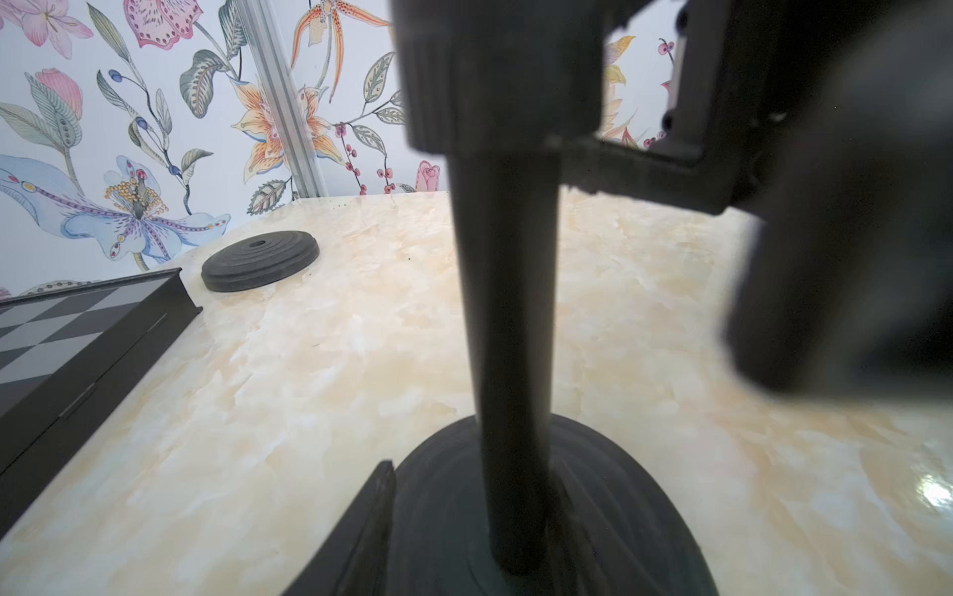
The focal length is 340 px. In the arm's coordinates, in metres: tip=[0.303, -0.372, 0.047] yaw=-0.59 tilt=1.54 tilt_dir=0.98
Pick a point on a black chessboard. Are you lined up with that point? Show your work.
Black chessboard: at (84, 338)
Where the gripper would land if it went straight down: (486, 564)
Error right in the picture ≈ -0.232 m
Error up in the picture ≈ 0.102 m
Picture right, in the arm's axes = (cos(yaw), sin(yaw)) = (cos(-0.59), sin(-0.59)) = (0.831, -0.556)
Picture up, in the arm's axes = (-sin(yaw), cos(yaw)) = (0.556, 0.831)
Move = error right · picture right + error up · picture up = -0.232 · (0.831, -0.556) + 0.102 · (0.556, 0.831) = (-0.136, 0.214) m
New position = tip + move = (0.303, -0.372) + (-0.136, 0.214) = (0.167, -0.158) m
Length of the move = √((-0.136)² + 0.214²) = 0.254 m
Lined up (within 0.02 m)? 0.254 ≥ 0.02, so no
